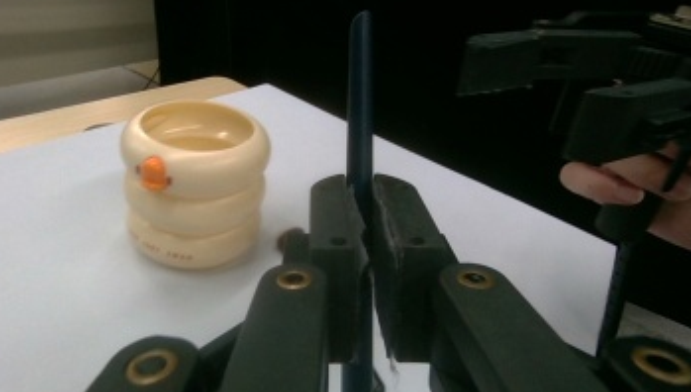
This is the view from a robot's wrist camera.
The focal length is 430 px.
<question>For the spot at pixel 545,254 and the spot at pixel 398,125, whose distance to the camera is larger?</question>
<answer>spot at pixel 398,125</answer>
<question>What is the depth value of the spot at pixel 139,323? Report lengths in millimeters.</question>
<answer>268</answer>
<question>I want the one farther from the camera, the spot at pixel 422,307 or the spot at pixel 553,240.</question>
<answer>spot at pixel 553,240</answer>
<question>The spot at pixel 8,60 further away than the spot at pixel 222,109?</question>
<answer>Yes.</answer>
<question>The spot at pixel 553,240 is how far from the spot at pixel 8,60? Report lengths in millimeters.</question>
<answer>1622</answer>
